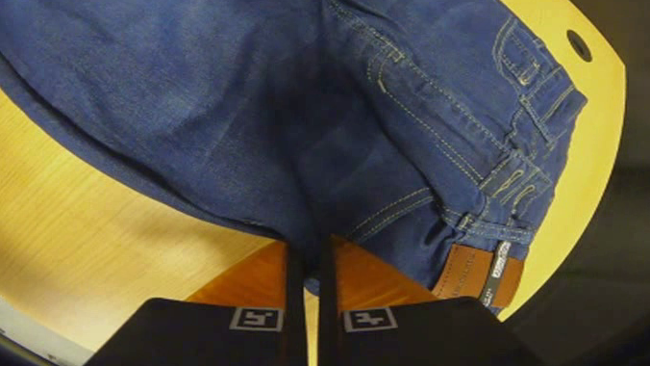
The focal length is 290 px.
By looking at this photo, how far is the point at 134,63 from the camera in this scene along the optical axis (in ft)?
0.323

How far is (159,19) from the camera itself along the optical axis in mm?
96

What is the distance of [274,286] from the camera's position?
9.9 centimetres

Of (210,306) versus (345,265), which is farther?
(345,265)

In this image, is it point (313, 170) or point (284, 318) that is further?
point (313, 170)

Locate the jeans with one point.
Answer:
(229,60)

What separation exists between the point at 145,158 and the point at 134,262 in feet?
0.219

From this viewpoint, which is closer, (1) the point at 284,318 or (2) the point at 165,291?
(1) the point at 284,318

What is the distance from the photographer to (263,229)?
0.134 metres

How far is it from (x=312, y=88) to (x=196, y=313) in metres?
0.120

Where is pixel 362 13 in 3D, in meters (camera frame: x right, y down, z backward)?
(0.022, -0.102, -0.131)

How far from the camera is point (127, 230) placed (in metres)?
0.121

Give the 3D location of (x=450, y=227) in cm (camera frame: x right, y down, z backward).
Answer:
(7.7, 3.4, -16.5)

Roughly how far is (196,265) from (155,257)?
0.075 ft

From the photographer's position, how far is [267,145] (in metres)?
0.128

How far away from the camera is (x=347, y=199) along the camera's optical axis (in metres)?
0.145

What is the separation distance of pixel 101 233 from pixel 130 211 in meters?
0.027

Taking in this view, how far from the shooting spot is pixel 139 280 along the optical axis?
126 millimetres
